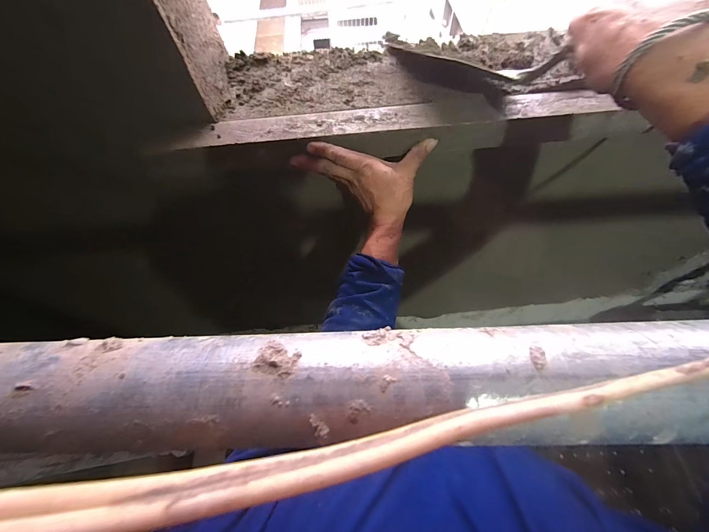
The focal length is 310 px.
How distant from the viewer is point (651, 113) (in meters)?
0.230

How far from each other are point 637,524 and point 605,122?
1.448ft

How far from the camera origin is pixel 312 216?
2.131 feet

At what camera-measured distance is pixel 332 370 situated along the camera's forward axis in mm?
117

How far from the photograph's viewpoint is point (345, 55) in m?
0.452

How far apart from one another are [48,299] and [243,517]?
810 mm

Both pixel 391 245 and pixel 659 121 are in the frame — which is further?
pixel 391 245

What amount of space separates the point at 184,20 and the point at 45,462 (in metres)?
0.653

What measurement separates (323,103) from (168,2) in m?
0.185

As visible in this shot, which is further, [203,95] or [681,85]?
[203,95]

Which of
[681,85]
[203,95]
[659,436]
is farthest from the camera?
[203,95]

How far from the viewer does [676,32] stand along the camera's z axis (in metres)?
0.211

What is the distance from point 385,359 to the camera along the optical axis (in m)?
0.119

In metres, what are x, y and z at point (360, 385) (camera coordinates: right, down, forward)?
(0.002, 0.044, 0.114)

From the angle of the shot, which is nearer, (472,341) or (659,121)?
(472,341)

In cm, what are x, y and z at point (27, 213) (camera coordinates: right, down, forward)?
(-63.0, -10.2, 59.0)

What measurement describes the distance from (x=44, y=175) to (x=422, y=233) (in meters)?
0.760

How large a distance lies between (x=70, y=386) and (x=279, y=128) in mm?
349

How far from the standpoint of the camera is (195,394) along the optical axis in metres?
0.116

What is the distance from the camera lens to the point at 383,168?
0.386 m

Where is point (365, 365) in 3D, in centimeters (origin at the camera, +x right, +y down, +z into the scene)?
(0.4, 3.8, 11.8)

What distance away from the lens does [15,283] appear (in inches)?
24.56

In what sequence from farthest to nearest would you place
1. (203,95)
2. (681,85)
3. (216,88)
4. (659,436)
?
(216,88), (203,95), (681,85), (659,436)
